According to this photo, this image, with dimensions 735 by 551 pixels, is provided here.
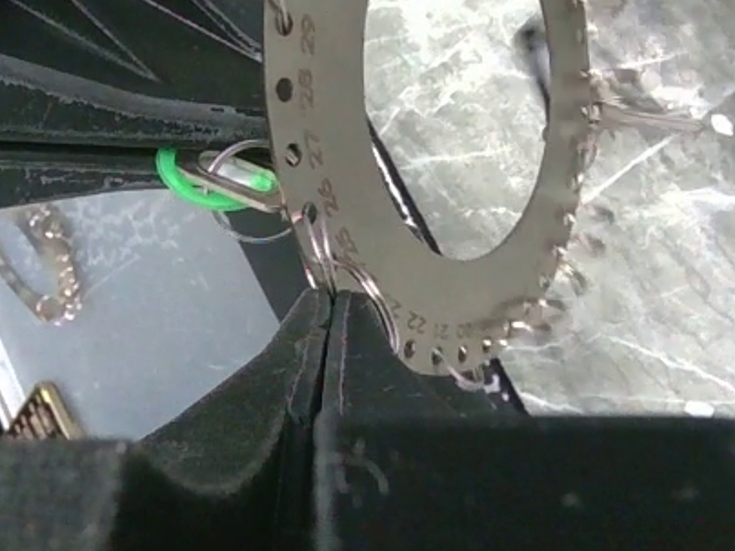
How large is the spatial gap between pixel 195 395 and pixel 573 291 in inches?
11.40

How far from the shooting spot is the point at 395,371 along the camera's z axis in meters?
0.102

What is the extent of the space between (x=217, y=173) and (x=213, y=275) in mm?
330

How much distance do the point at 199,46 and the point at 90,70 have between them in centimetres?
2.4

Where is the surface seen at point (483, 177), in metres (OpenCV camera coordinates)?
(0.049, -0.042, 0.330)

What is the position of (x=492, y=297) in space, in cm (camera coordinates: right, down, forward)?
(2.9, 0.5, 18.6)

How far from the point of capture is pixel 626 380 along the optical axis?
0.312 meters

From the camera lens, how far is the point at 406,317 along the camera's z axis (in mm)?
165

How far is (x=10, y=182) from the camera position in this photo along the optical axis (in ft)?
0.453

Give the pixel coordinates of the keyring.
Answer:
(321, 70)

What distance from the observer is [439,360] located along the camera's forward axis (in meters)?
0.172

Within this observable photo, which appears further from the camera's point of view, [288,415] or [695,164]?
[695,164]

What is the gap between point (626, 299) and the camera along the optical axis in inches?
11.89

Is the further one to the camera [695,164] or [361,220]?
[695,164]

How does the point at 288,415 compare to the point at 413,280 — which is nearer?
the point at 288,415

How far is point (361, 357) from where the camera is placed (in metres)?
0.107

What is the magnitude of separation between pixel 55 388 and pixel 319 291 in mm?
583

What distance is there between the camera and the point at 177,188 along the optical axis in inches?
5.76
